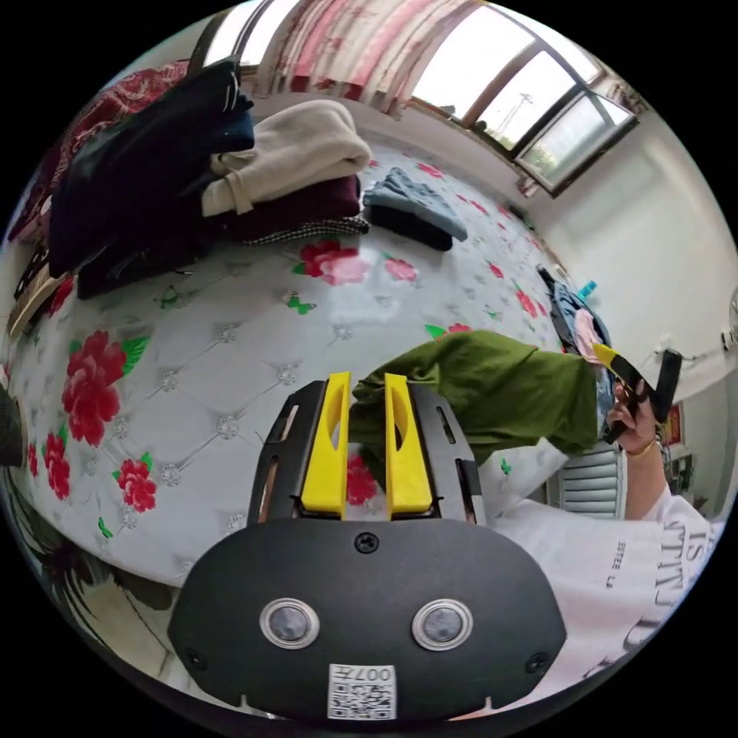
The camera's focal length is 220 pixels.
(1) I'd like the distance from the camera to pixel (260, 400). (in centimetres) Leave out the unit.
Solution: 28.8
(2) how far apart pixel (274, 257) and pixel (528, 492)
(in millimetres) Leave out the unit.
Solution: 784
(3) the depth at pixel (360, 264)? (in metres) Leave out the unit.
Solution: 0.439
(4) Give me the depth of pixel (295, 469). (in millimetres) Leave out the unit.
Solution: 70
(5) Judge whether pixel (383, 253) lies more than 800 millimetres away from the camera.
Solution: no
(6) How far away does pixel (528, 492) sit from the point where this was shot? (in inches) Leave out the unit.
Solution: 15.8
